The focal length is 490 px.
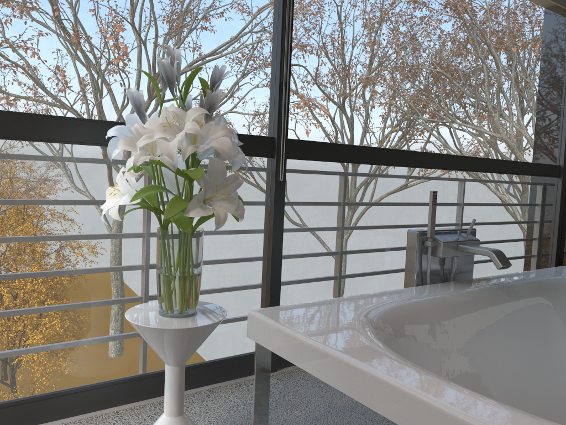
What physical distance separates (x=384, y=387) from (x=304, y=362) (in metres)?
0.27

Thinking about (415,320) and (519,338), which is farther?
(519,338)

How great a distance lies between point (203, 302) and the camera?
5.39 feet

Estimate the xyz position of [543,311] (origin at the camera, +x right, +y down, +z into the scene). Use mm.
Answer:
(1114, 445, 2095)

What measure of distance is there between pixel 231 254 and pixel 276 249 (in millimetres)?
1266

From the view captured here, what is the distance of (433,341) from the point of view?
167 cm

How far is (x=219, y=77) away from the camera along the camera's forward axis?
1.47 m

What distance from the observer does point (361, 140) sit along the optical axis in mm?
16774

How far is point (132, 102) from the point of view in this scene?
139 centimetres

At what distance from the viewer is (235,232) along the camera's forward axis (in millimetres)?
5117

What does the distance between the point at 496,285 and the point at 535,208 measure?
5.62m

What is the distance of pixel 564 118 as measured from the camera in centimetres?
367

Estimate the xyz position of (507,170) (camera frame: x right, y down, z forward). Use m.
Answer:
(1.50, -0.25, 3.28)

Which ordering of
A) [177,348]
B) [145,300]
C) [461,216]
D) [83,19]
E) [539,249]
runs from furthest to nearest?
[539,249]
[461,216]
[145,300]
[83,19]
[177,348]

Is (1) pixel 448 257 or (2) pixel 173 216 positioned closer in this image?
(2) pixel 173 216

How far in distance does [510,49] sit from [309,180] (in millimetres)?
12566

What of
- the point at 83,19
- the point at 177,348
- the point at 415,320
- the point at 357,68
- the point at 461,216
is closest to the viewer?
the point at 177,348

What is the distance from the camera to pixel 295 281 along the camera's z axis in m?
4.97

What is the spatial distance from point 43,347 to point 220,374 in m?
3.56

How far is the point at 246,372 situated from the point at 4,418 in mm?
956

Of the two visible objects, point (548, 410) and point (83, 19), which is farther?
point (83, 19)

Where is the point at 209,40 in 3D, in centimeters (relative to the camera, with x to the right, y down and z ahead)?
(-54, -121, 356)

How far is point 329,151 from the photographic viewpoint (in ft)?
7.82
